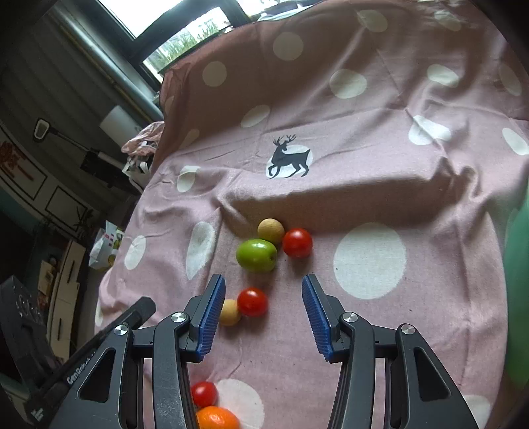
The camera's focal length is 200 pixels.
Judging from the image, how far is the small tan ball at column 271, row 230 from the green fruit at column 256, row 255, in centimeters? 3.1 centimeters
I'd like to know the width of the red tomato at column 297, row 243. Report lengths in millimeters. 27 millimeters
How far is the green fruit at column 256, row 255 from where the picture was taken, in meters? 0.185 meters
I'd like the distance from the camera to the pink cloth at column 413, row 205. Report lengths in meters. 0.147 meters
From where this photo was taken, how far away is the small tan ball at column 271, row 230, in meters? 0.200 meters
